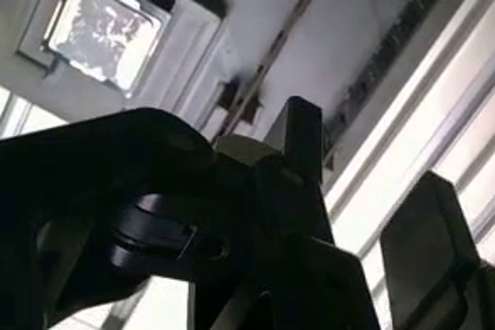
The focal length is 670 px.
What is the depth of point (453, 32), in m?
0.260
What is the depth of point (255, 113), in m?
0.263
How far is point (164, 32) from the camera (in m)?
0.241
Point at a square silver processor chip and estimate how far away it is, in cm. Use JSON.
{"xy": [105, 29], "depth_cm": 23.8}
